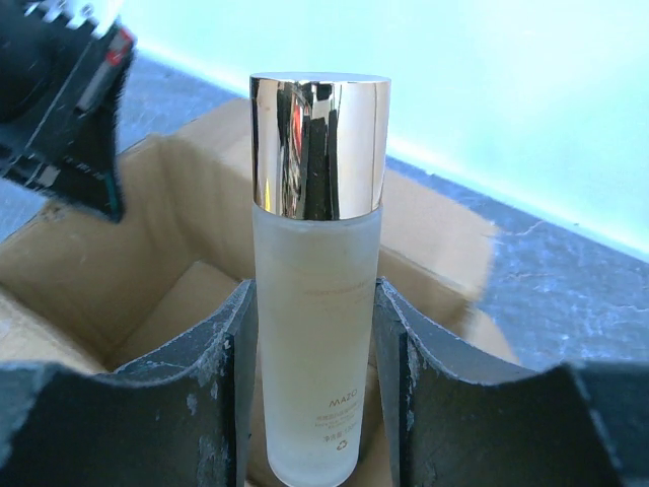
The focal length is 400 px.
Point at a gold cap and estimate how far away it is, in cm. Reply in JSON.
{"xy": [318, 122], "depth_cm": 10.2}
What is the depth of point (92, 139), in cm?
24.2
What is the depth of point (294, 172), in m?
0.108
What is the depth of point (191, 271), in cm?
41.0
